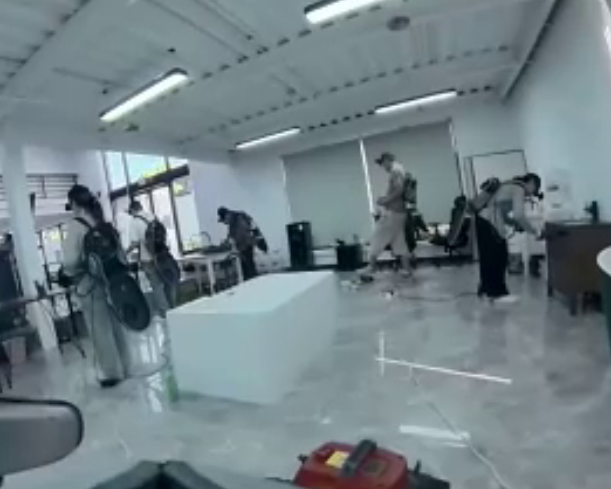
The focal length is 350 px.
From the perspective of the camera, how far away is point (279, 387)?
205.1 cm

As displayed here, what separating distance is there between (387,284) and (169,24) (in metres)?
4.260

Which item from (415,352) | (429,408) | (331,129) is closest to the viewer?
(429,408)

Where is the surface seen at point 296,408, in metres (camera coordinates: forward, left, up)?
(1.913, 0.011, -0.915)

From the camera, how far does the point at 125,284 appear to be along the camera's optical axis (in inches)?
92.72

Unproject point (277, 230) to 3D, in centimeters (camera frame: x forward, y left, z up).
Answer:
(565.9, 42.9, 22.3)

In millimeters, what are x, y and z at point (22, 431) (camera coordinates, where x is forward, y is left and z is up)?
(98, 110, -78)

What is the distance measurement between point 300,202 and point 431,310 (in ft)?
9.770

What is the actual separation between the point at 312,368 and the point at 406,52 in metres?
3.971

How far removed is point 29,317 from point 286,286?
307.3 centimetres

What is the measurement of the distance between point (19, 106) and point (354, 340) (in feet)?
13.874

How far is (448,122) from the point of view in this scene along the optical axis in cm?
586.9

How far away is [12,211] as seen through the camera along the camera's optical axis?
2992mm

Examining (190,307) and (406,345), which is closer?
(190,307)

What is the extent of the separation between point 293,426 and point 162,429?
28.26 inches

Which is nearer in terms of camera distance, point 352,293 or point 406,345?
point 406,345

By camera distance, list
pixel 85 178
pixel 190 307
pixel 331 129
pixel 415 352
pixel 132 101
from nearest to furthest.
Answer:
1. pixel 190 307
2. pixel 415 352
3. pixel 132 101
4. pixel 85 178
5. pixel 331 129

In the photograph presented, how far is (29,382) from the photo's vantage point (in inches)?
87.05

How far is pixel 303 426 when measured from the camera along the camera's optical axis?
1704 mm

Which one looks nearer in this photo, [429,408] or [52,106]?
[429,408]

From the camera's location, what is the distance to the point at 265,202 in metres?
5.674

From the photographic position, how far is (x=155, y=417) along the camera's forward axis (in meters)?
1.782

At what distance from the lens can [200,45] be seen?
318.6 centimetres
